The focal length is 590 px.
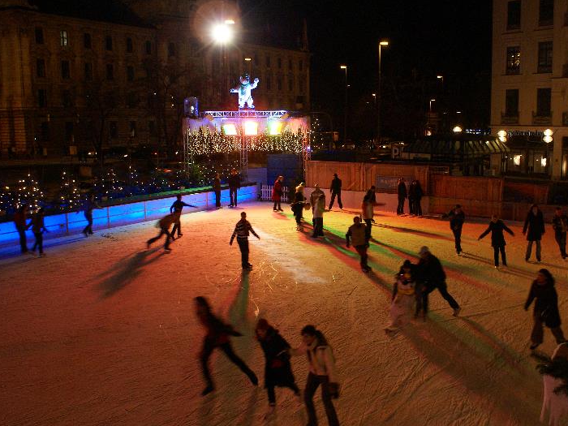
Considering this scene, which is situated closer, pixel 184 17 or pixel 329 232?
pixel 329 232

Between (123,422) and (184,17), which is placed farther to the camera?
(184,17)

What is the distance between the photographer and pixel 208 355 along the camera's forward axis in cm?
774

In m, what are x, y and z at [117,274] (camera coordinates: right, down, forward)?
(-3.83, 1.42, 13.87)

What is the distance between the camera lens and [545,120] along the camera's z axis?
37.2 metres

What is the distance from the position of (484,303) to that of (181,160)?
30780 mm

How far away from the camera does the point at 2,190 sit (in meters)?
20.6

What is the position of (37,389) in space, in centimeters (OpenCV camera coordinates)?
(-323, 231, 798)

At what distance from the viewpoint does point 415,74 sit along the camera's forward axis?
192 feet

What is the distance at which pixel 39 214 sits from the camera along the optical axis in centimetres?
1559

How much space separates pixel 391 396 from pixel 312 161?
61.5 ft

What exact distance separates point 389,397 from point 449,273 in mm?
6461

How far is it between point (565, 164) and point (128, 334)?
3386 centimetres

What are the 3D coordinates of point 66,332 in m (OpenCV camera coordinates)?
(-3.62, 1.99, 10.12)

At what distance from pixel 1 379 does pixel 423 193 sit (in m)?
16.7

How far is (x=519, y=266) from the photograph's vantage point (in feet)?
45.5

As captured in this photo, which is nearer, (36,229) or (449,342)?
(449,342)

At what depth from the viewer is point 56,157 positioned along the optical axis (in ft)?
158

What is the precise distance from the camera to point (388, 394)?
7539mm

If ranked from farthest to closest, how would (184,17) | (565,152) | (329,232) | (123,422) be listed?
(184,17) → (565,152) → (329,232) → (123,422)

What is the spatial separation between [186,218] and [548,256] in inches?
499

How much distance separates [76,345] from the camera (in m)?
9.52

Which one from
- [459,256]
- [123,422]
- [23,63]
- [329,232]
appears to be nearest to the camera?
[123,422]
